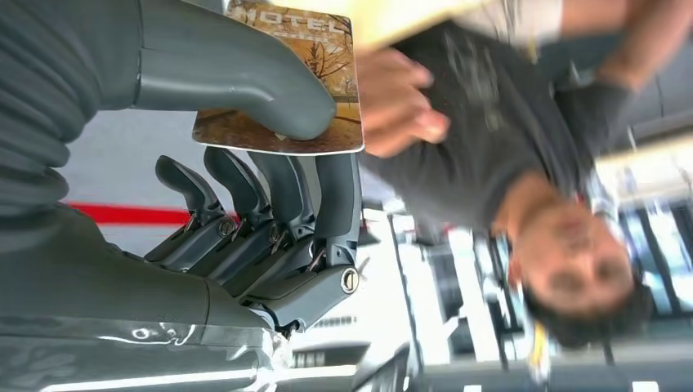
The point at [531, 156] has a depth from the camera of 22.0in.
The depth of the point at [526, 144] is 22.0in.
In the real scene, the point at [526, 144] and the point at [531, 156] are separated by 0.8in, point to point.
